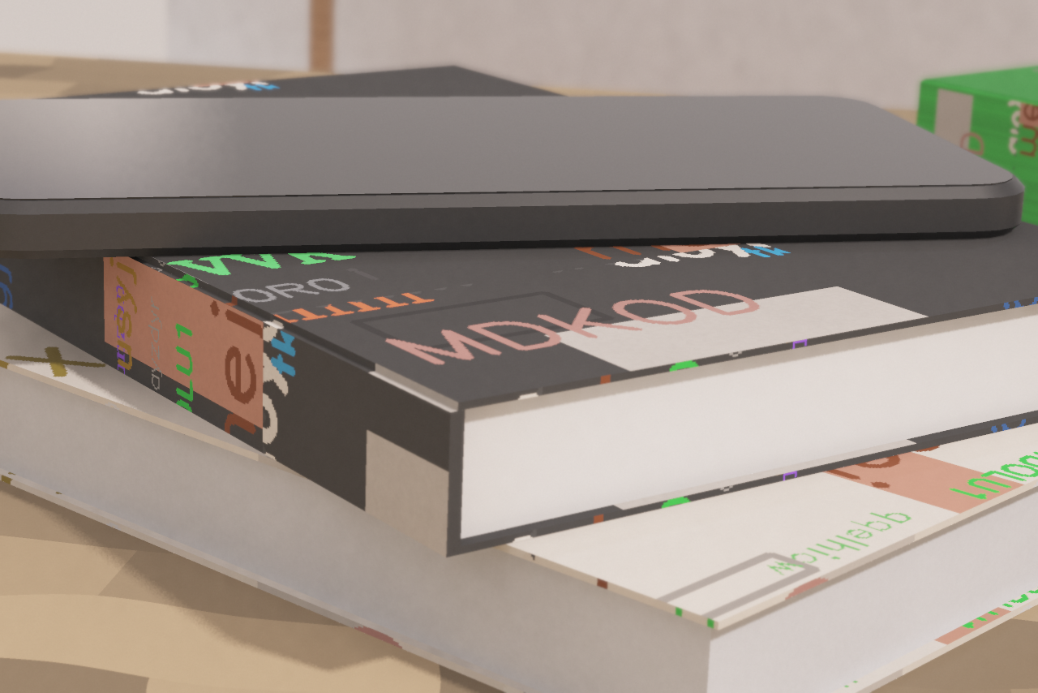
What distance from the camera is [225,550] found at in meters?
0.307

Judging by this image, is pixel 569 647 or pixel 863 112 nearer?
pixel 569 647

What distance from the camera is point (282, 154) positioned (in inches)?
13.61

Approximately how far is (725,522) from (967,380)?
52 millimetres

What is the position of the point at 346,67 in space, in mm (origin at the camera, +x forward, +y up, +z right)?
(5221, 628, -389)

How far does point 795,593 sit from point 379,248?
91mm

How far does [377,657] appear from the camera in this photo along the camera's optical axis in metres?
0.282

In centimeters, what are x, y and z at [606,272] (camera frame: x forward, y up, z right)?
(31.9, 1.0, 1.2)

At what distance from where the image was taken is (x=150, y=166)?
0.334m

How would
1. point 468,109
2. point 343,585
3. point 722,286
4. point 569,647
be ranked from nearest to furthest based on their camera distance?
point 569,647 < point 343,585 < point 722,286 < point 468,109

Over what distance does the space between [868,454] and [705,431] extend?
28 mm

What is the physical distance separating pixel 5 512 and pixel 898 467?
124mm

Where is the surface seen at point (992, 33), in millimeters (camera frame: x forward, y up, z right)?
(4049, 547, 829)

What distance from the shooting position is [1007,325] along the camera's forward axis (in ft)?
1.035

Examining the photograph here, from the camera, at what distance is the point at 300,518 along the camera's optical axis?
296 mm

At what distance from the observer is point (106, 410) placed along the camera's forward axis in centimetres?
31.9

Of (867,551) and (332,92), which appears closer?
(867,551)

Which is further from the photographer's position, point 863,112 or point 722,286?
point 863,112

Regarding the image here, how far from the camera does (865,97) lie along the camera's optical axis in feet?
13.974

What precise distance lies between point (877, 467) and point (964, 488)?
0.012 meters

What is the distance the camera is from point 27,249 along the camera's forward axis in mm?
312

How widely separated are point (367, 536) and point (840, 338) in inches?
2.55

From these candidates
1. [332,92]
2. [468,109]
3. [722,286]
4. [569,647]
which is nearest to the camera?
[569,647]
